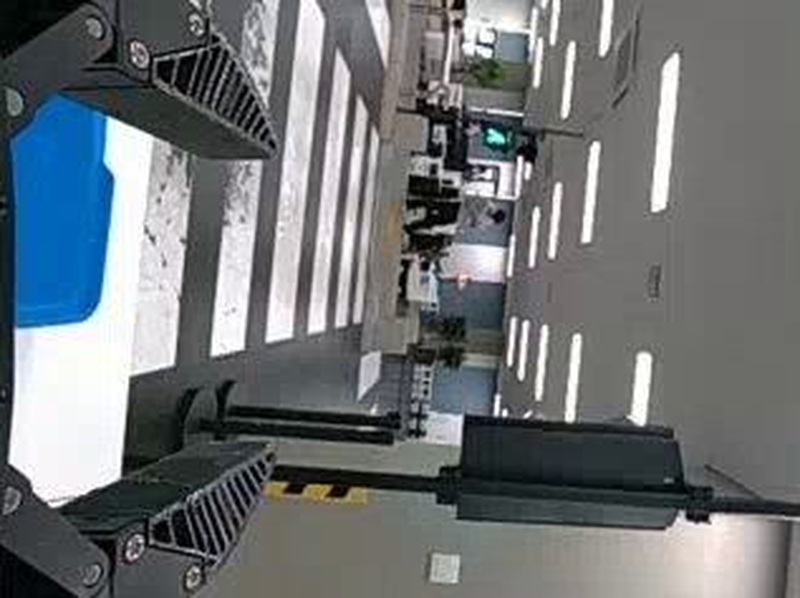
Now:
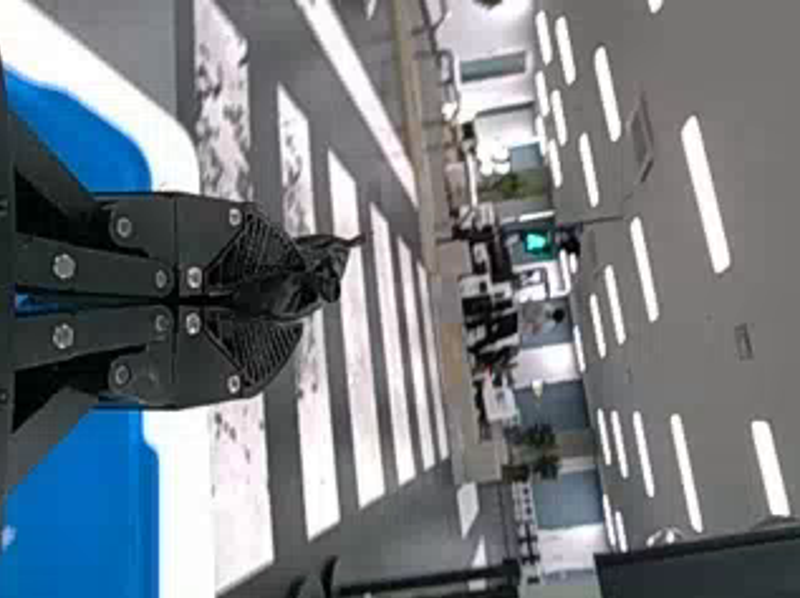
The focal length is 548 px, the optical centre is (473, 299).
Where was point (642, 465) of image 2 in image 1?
[537, 373]
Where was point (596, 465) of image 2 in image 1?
[498, 365]
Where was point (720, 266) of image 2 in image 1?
[657, 206]
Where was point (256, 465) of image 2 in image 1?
[171, 275]
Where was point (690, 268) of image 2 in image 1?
[629, 205]
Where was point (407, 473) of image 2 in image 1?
[317, 325]
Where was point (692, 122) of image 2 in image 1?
[675, 59]
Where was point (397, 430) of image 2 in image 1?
[316, 283]
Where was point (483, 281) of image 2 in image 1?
[434, 164]
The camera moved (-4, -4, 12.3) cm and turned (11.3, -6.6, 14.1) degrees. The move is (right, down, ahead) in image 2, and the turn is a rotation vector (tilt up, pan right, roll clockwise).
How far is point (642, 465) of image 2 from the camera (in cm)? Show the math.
Same point in image 1: (537, 373)
Lens distortion: small
Corrected for the turn = (537, 373) rotated by (-11.3, 6.6, -14.1) degrees = (637, 462)
Disparity in x = 637 - 642 = -5 px, too small to triangulate
Estimated depth ~ 810.5 cm
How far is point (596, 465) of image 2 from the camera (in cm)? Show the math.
Same point in image 1: (498, 365)
Lens distortion: small
Corrected for the turn = (498, 365) rotated by (-11.3, 6.6, -14.1) degrees = (594, 463)
Disparity in x = 594 - 596 = -2 px, too small to triangulate
Estimated depth ~ 1069.5 cm
